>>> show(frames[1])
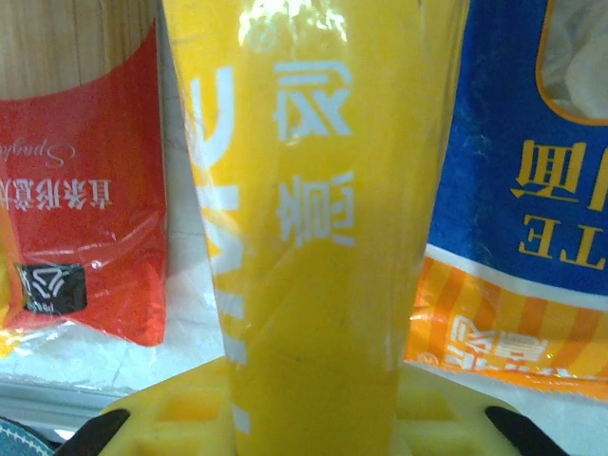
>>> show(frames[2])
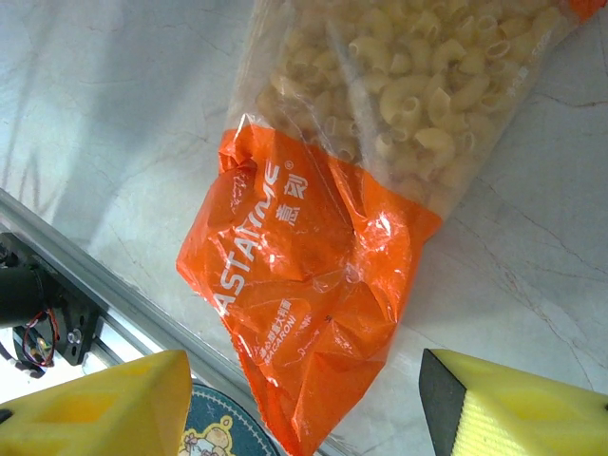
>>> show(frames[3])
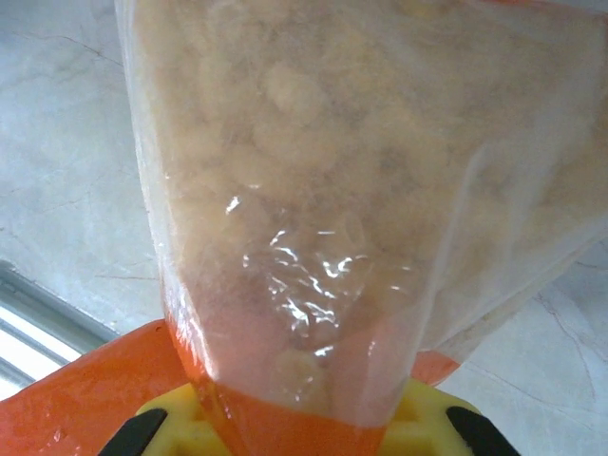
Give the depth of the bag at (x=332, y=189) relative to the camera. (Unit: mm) 165
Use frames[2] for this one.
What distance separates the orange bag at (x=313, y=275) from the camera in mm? 217
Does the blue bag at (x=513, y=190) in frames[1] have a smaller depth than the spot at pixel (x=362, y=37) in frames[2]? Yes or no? yes
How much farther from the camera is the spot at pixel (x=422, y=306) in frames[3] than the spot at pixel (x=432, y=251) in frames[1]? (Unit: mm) 26
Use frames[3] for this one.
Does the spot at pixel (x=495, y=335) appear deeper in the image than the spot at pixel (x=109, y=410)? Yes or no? yes
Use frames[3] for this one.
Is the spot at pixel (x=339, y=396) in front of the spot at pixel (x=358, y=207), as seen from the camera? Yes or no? yes
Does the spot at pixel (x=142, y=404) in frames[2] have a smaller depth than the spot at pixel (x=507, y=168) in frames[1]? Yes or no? yes
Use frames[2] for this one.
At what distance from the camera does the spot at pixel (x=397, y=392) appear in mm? 223
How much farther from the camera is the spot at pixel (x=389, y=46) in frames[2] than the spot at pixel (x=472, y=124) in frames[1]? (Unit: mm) 64
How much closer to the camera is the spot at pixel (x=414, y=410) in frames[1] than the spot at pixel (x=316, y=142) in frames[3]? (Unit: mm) 97
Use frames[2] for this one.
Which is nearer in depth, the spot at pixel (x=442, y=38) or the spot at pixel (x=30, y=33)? spot at pixel (x=442, y=38)
